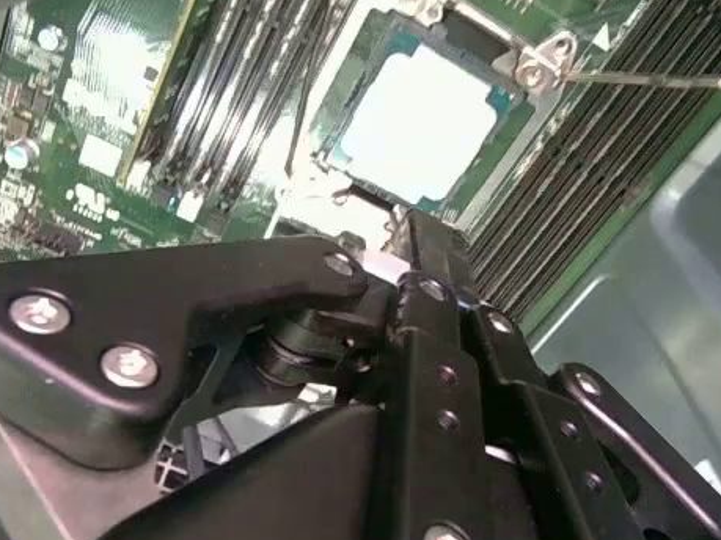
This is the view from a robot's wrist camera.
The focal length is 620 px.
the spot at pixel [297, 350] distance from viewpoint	109 millimetres
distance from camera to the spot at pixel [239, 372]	107 millimetres
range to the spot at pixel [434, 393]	86 millimetres
